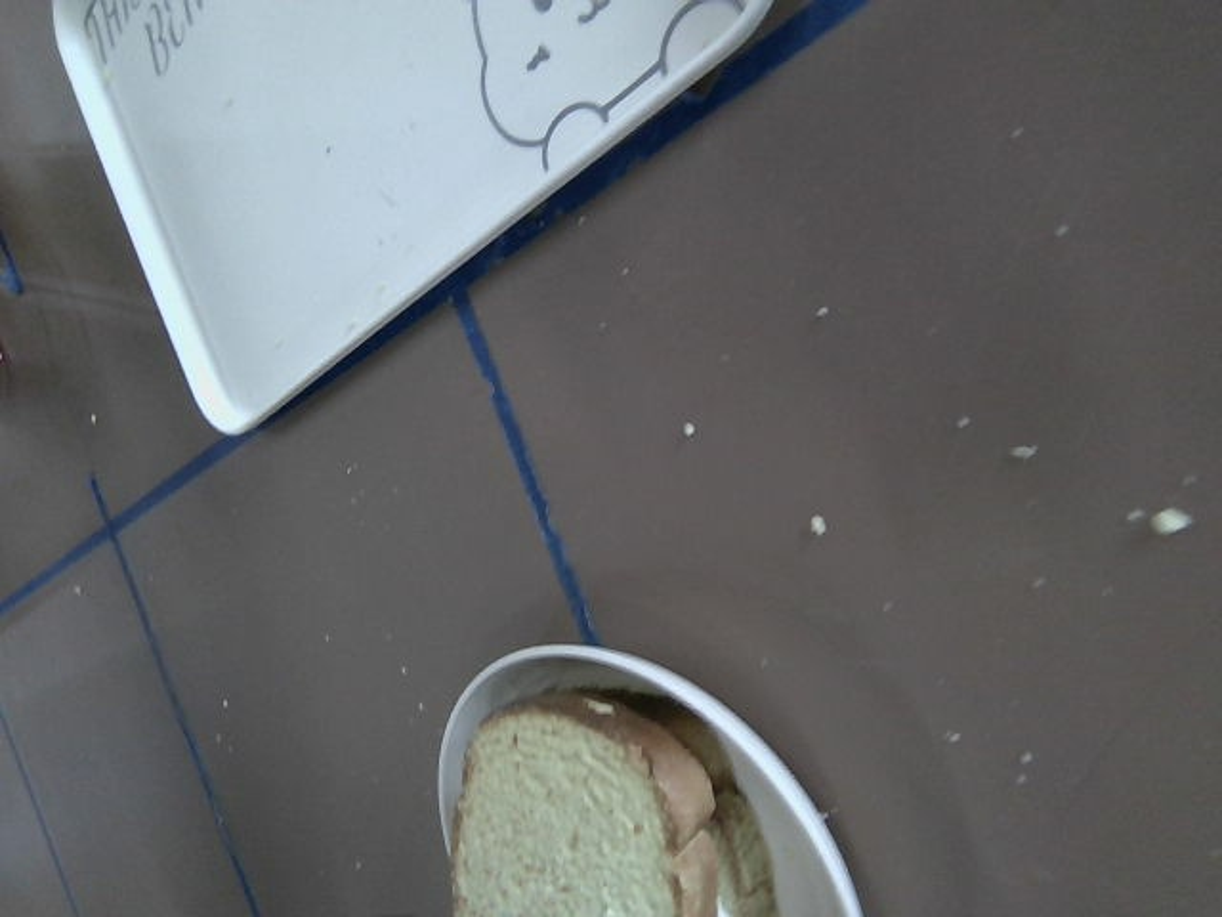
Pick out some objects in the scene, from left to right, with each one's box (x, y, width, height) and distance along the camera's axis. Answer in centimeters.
1. white tray: [53, 0, 716, 432], 41.0 cm
2. white bowl: [439, 646, 422, 271], 30.5 cm
3. bread slice: [453, 693, 265, 224], 30.0 cm
4. bread slice: [607, 692, 172, 225], 30.6 cm
5. bread crumb: [1149, 506, 44, 31], 22.4 cm

